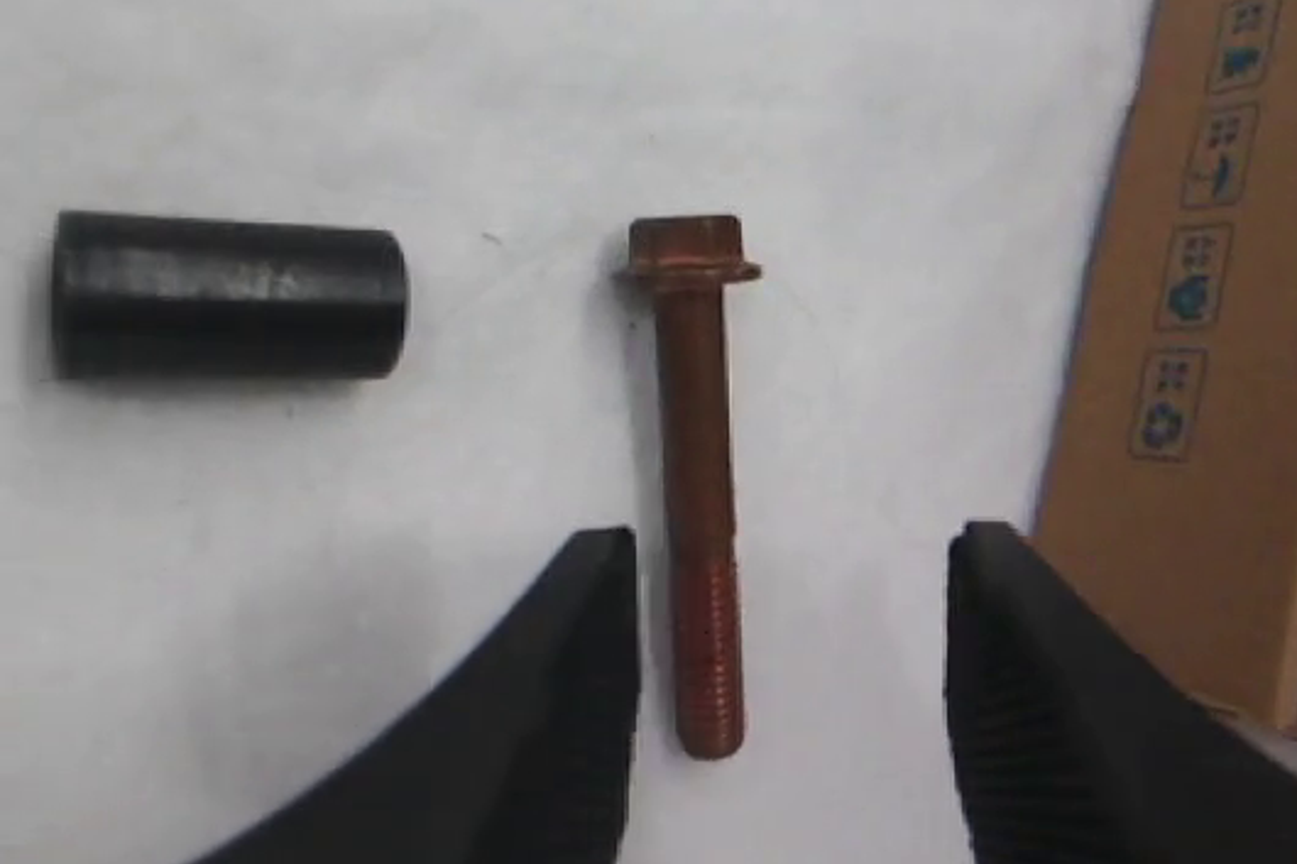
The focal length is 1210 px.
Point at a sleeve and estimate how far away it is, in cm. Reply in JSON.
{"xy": [226, 297], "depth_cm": 13.0}
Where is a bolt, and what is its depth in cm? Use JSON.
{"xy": [696, 485], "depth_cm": 16.2}
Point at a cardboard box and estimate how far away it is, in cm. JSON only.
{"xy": [1249, 316], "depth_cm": 18.6}
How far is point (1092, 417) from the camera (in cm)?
20.4
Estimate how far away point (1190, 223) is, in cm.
19.9
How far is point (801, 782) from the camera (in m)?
0.177
